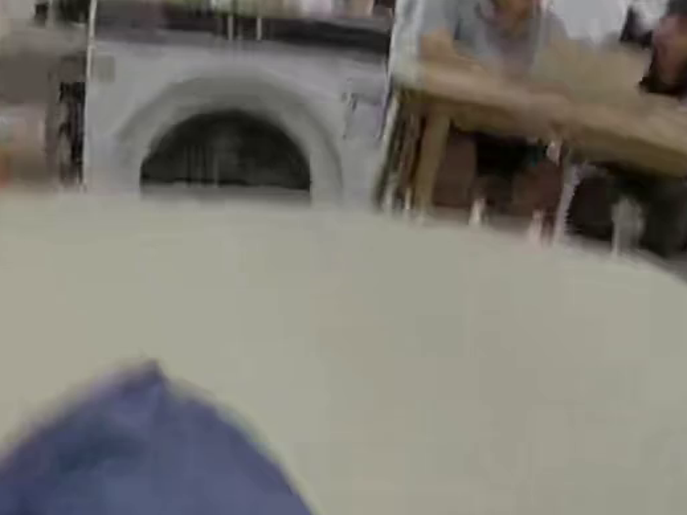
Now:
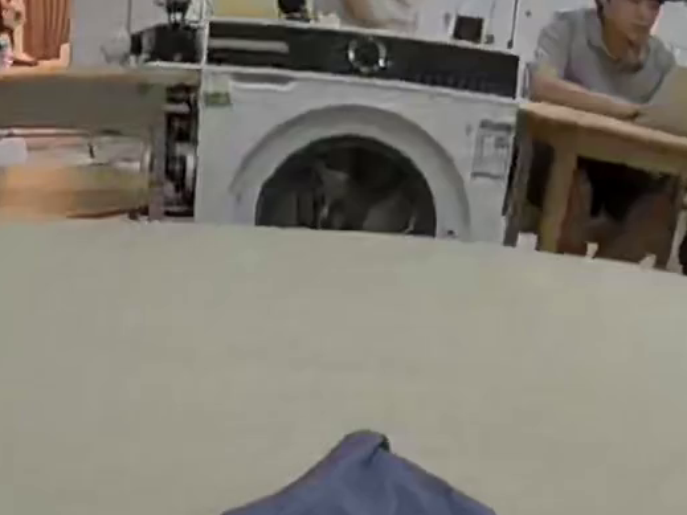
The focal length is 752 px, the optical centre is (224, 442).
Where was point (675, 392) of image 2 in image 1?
[478, 334]
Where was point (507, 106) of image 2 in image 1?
[380, 74]
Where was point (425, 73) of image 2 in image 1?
[301, 42]
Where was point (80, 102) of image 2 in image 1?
out of view
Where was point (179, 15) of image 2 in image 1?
out of view
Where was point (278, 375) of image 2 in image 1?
[105, 321]
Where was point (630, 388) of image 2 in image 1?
[433, 330]
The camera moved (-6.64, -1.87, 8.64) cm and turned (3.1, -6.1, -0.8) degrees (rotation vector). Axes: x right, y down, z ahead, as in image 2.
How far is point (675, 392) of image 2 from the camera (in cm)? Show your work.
Same point in image 1: (478, 334)
Lens distortion: too large to triangulate
Depth by eye ≈ 53.4 cm
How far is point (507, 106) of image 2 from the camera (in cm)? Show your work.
Same point in image 1: (380, 74)
Lens distortion: too large to triangulate
Depth by eye ≈ 122.0 cm
